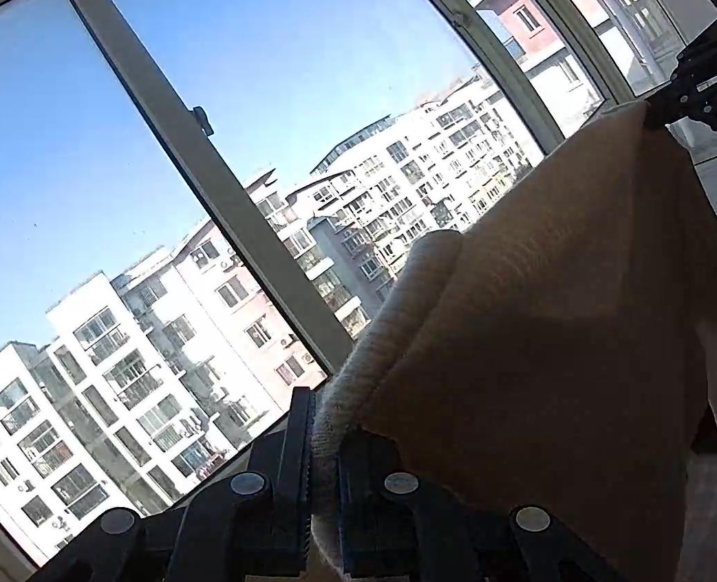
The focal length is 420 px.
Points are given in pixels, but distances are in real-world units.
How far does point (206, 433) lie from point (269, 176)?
42.1 cm

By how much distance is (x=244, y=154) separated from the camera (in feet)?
2.143

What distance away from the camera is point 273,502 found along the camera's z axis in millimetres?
74

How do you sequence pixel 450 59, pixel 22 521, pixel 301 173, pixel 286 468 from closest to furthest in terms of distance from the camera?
pixel 286 468
pixel 22 521
pixel 301 173
pixel 450 59

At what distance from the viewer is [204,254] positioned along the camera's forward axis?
1.948 feet

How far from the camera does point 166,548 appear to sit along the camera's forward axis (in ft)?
0.195

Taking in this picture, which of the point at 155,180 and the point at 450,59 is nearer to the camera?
the point at 155,180

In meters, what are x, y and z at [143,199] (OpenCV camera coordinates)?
(-0.315, -0.135, 0.555)

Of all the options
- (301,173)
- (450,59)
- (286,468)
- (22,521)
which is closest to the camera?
(286,468)

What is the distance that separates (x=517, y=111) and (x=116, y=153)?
1025 mm

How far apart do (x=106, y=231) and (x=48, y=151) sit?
0.169 m

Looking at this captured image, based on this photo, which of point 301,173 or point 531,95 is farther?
point 531,95

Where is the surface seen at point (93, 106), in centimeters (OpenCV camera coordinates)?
(-41.4, -29.3, 52.5)

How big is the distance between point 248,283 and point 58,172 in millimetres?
346

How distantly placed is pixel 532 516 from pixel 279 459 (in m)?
0.054

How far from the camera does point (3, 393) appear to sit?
414 millimetres

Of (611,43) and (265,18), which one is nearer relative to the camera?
(265,18)

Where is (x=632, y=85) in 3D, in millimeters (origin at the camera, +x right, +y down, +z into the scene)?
(1150, -832, 1319)

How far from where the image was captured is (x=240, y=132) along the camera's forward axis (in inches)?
25.78

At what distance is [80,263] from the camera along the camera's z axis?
1.638 feet

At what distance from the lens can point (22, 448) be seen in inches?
16.40

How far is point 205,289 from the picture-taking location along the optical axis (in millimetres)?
591

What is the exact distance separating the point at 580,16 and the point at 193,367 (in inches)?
65.23
